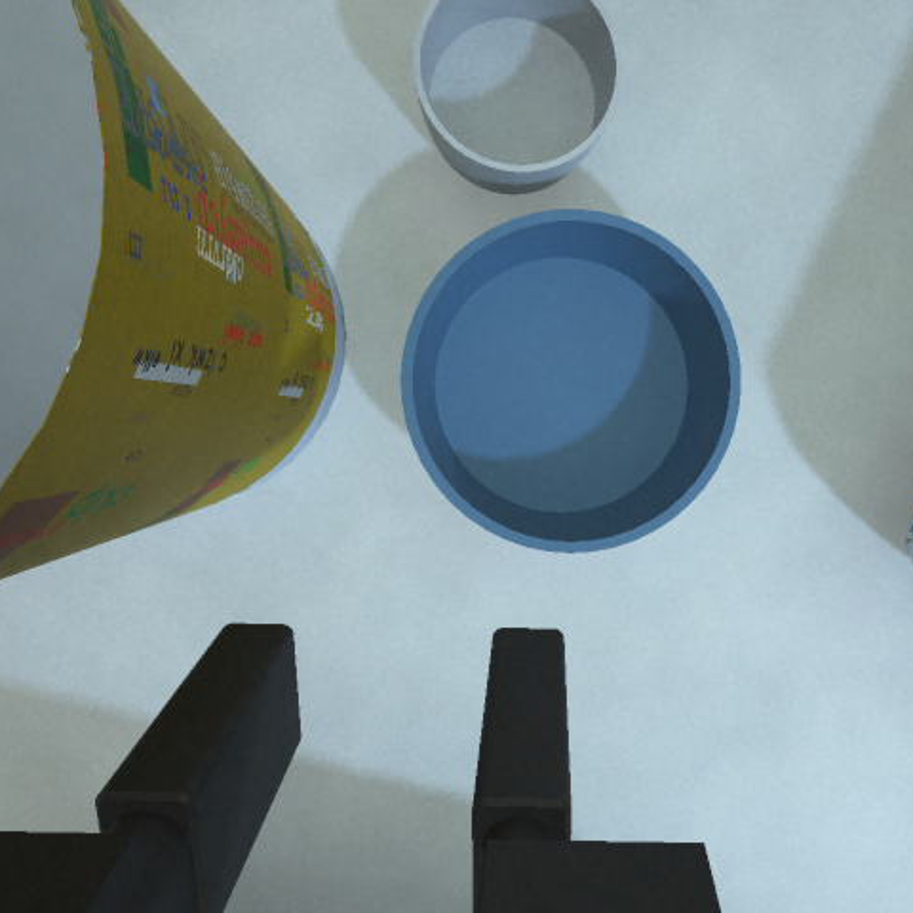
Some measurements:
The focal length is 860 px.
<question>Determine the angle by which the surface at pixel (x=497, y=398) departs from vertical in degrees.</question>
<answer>90 deg</answer>
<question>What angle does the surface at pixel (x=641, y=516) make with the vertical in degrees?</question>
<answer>12 deg</answer>
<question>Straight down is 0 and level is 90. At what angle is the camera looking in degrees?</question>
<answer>3 deg</answer>
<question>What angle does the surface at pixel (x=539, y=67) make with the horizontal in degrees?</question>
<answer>0 deg</answer>
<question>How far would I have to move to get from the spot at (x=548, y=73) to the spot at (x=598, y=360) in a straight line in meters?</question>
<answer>0.06 metres</answer>
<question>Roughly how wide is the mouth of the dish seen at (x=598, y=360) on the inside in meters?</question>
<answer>0.06 metres</answer>
